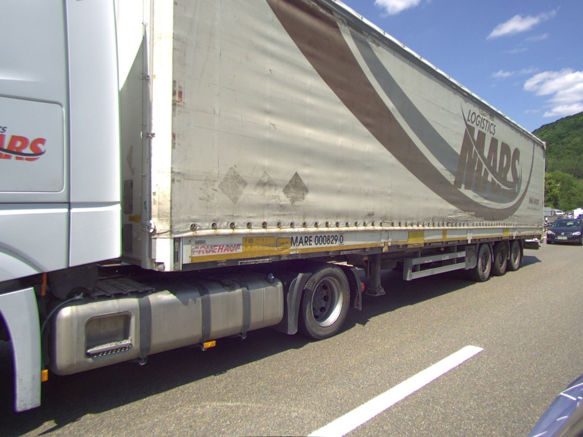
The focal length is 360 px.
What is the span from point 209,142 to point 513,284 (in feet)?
25.1

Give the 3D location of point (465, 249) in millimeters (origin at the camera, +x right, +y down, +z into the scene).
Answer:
(3655, 620, 7754)

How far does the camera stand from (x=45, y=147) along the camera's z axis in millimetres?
2412

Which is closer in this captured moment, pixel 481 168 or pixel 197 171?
pixel 197 171

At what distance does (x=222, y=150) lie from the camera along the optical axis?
331cm

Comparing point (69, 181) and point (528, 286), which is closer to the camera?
point (69, 181)

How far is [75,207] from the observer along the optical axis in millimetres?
2549

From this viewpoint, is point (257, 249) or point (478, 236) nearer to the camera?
point (257, 249)

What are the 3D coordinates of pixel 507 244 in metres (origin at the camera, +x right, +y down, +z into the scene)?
(5.62, 0.64, 9.63)

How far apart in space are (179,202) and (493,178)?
789cm

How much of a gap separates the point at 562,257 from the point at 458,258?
29.5 feet

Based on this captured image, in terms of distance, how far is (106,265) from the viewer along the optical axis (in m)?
4.07

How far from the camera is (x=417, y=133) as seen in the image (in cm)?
595

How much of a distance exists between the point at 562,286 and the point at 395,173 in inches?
203

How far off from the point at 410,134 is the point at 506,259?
597cm

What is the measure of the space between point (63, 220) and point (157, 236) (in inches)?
36.4

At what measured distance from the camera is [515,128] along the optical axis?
9757 millimetres

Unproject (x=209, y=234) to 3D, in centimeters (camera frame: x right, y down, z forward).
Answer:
(-74, 13, 321)

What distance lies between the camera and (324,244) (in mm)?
4311

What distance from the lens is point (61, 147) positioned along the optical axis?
8.14 feet

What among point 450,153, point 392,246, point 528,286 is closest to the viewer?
point 392,246

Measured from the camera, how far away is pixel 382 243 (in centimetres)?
524

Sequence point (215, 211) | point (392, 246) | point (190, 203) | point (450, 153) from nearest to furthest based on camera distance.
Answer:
point (190, 203) < point (215, 211) < point (392, 246) < point (450, 153)
